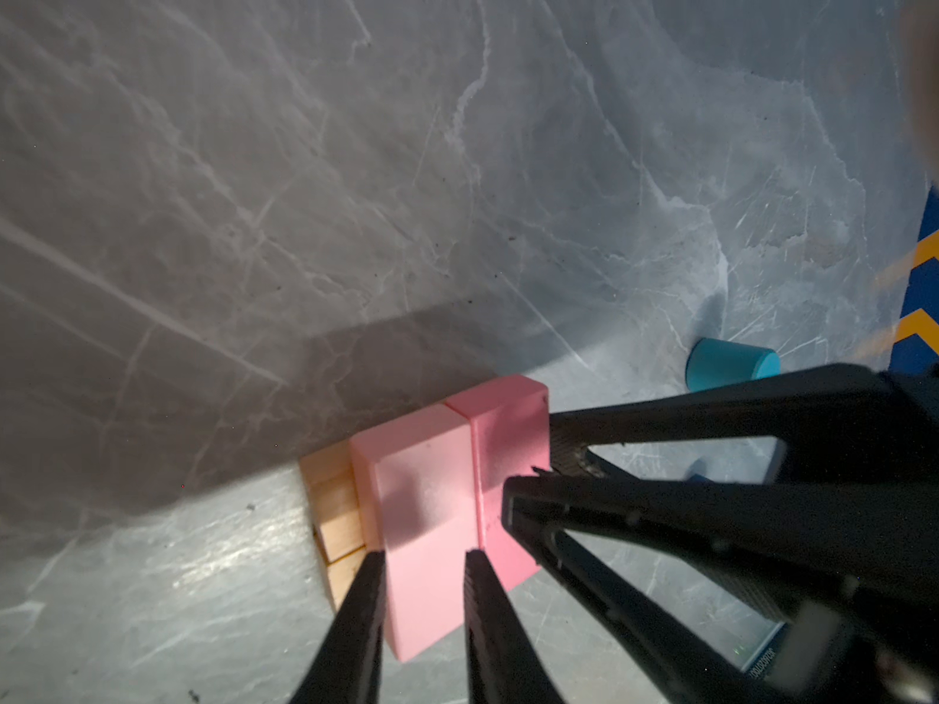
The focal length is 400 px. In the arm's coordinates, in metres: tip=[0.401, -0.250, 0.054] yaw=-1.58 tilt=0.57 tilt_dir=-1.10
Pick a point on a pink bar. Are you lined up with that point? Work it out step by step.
Pink bar: at (411, 456)
Spot straight below the gripper: (404, 552)
Gap right in the picture ~ 0.003 m
Gap up in the picture ~ 0.024 m
Picture right, in the arm's axes = (cos(yaw), sin(yaw)) = (cos(-1.58), sin(-1.58)) = (-0.009, -1.000)
Picture up, in the arm's axes = (-sin(yaw), cos(yaw)) = (1.000, -0.009)
Move = gap right * picture right + gap up * picture up = 0.003 * (-0.009, -1.000) + 0.024 * (1.000, -0.009) = (0.024, -0.003) m
Goal = tip + move = (0.401, -0.250) + (0.024, -0.003) = (0.425, -0.253) m
Distance to move = sqrt(0.024**2 + (-0.003)**2) = 0.024 m
Lined up (within 0.02 m)? 0.024 >= 0.02, so no
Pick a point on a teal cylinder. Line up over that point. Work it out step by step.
Teal cylinder: at (721, 362)
Spot straight below the gripper: (404, 552)
Gap right in the picture ~ 0.188 m
Gap up in the picture ~ 0.020 m
Picture right, in the arm's axes = (cos(yaw), sin(yaw)) = (cos(-1.58), sin(-1.58)) = (-0.009, -1.000)
Picture up, in the arm's axes = (-sin(yaw), cos(yaw)) = (1.000, -0.009)
Move = gap right * picture right + gap up * picture up = 0.188 * (-0.009, -1.000) + 0.020 * (1.000, -0.009) = (0.018, -0.188) m
Goal = tip + move = (0.401, -0.250) + (0.018, -0.188) = (0.419, -0.438) m
Distance to move = sqrt(0.018**2 + (-0.188)**2) = 0.189 m
Lined up to begin with (within 0.02 m)? 0.189 >= 0.02, so no
